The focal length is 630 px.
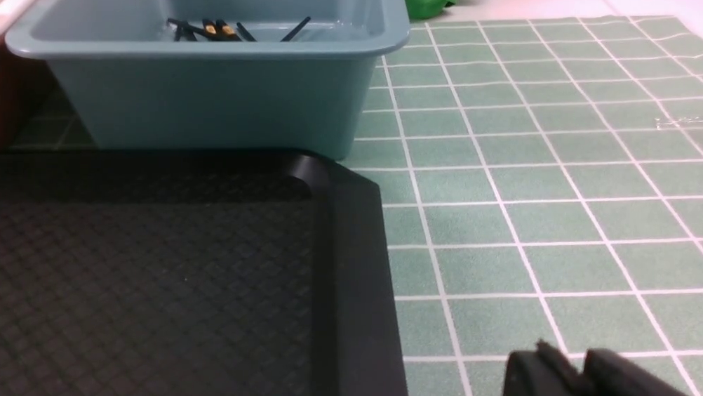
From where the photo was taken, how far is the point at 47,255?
0.34 metres

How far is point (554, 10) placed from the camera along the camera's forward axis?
636mm

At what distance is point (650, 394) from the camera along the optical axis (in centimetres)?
9.3

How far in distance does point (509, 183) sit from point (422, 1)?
28.2 centimetres

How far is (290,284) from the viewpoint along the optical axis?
0.32 meters

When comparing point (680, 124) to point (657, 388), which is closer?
point (657, 388)

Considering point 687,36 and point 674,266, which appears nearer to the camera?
point 674,266

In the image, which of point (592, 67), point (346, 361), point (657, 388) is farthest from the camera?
point (592, 67)

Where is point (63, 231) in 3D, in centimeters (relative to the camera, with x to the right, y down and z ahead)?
(-16.2, 1.9, 35.3)

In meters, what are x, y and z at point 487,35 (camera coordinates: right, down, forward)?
(0.122, -0.146, 0.588)

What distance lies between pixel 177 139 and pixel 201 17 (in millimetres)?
249

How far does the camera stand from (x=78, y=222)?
1.177 ft

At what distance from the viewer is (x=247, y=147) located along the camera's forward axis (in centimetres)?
40.6

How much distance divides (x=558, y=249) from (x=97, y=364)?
23.6cm

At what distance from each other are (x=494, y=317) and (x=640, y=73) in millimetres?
309

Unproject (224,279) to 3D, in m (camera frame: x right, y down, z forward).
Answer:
(-0.065, 0.042, 0.319)

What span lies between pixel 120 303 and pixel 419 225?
0.540ft

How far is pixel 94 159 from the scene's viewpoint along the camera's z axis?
39.0cm

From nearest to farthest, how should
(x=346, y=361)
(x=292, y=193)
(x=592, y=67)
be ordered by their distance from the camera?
(x=346, y=361), (x=292, y=193), (x=592, y=67)

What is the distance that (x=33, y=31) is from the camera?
0.36 meters

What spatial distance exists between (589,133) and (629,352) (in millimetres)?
197

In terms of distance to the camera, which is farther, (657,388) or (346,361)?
(346,361)

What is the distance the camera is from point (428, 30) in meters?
0.60
